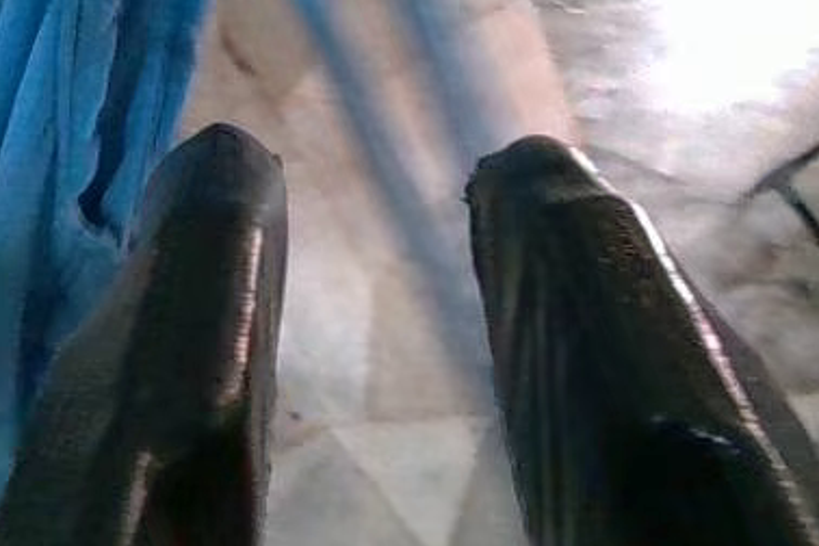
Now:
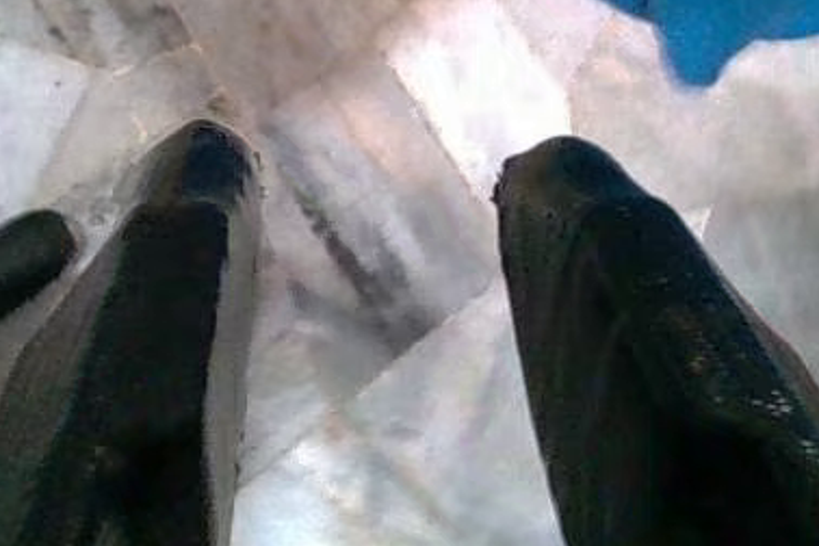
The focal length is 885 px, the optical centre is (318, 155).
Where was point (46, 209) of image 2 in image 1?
out of view
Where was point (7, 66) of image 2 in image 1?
out of view
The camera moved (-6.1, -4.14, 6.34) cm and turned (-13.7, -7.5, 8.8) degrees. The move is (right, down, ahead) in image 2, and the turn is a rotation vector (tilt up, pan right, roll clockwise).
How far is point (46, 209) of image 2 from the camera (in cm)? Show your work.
In image 1: out of view, so can't triangulate
Estimated depth ≈ 76.1 cm
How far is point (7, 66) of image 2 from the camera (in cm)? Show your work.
In image 1: out of view, so can't triangulate
Estimated depth ≈ 80.3 cm
